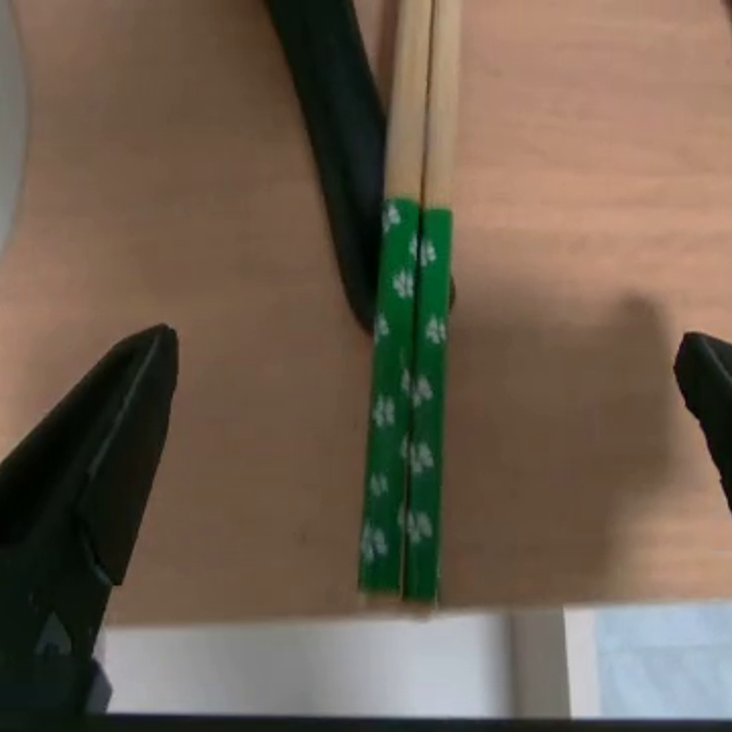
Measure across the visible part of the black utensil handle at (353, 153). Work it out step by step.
Actual size ~ 1.5 cm
Endpoints: (316, 164), (382, 146)
Size in pixels = sqrt((382 - 316)**2 + (164 - 146)**2) = 68 px
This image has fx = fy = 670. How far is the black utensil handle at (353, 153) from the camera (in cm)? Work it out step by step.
Depth = focal length * actual size / size in pixels = 670 * 1.5 / 68 = 14.8 cm
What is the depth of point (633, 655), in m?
0.825
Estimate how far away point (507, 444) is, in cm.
14.1
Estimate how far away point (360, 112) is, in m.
0.143
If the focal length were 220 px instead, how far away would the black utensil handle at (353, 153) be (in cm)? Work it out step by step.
Depth = focal length * actual size / size in pixels = 220 * 1.5 / 68 = 4.9 cm
